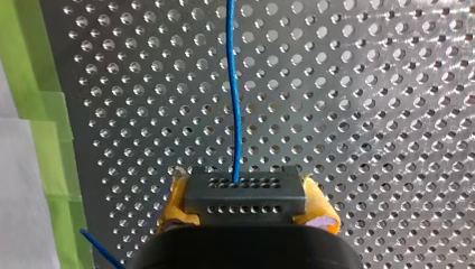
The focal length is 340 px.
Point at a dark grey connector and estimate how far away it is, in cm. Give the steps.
Position in the image: (244, 196)
Opposite edges: (184, 198), (303, 194)
Apparent size = √((303 - 184)² + (198 - 194)²) = 119 px
Actual size ≈ 4.1 cm
Depth = focal length · actual size / apparent size = 340 · 4.1 / 119 = 11.7 cm
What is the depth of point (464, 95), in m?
0.277
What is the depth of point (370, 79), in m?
0.283
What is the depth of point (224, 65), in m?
0.288
